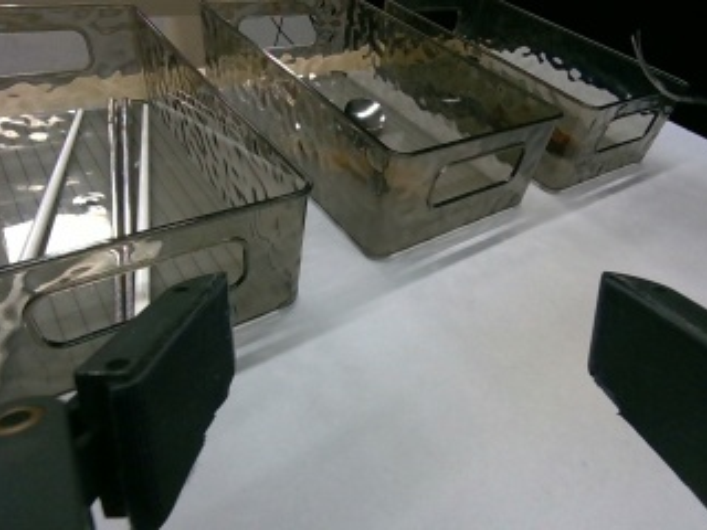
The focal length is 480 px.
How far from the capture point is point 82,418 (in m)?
0.064

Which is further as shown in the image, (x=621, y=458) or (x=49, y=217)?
(x=49, y=217)

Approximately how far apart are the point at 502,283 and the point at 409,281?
6.1 centimetres

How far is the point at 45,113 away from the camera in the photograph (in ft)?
1.215

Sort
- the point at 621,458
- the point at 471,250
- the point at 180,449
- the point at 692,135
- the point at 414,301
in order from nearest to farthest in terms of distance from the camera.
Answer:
the point at 180,449 < the point at 621,458 < the point at 414,301 < the point at 471,250 < the point at 692,135

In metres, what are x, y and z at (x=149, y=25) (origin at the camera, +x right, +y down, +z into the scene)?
(-0.141, -0.166, 0.336)

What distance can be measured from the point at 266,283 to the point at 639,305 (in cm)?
18.4

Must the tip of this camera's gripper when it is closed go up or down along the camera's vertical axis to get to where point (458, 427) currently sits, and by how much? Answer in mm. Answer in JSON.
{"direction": "down", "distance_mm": 69}

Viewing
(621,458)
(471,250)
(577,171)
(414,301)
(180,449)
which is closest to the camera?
(180,449)

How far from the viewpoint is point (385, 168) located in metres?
0.256

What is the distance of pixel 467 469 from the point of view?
0.208 m

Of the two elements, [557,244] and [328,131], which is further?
[557,244]

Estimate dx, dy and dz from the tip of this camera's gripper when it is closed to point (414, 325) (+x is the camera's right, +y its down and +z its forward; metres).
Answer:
(0.019, 0.026, 0.153)

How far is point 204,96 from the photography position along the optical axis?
0.290 meters

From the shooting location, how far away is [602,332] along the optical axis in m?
0.088

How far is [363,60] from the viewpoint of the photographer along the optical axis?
48.5 centimetres

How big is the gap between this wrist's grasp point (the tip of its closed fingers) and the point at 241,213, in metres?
0.109

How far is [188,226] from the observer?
18.7 cm

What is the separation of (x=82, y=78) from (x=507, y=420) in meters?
0.384

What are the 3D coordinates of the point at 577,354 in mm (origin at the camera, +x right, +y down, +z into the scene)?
(127, 51, 264)

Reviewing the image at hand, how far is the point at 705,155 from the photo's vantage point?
49.2 centimetres

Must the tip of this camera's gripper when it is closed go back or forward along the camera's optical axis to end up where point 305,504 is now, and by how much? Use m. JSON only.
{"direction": "forward", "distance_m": 0.078}

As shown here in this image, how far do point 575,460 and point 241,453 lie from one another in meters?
0.151

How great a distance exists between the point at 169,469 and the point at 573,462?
204 millimetres

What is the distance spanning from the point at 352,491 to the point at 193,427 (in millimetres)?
139

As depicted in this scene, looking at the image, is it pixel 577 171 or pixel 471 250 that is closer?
pixel 471 250

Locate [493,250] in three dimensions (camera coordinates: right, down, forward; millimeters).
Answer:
(96, -10, 323)
